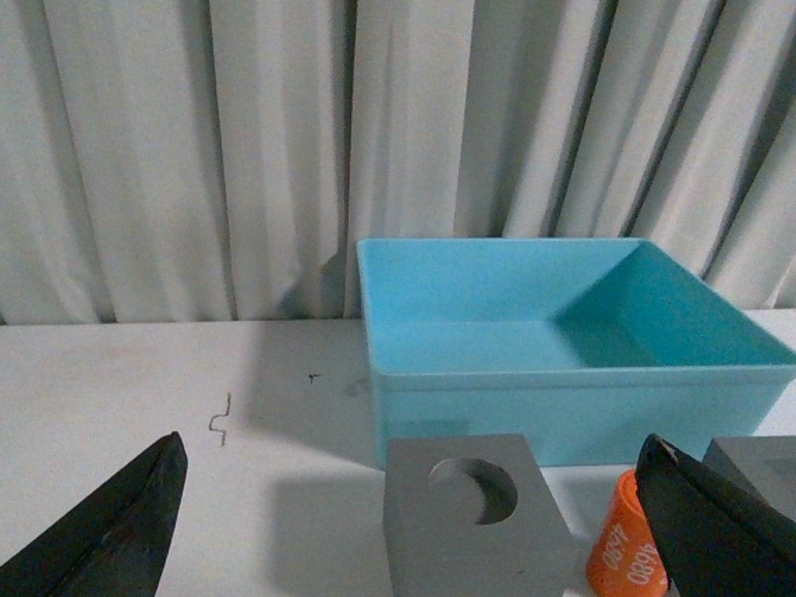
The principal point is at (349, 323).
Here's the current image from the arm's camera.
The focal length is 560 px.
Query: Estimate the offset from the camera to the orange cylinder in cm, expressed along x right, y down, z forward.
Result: (16.2, 14.7, 32.3)
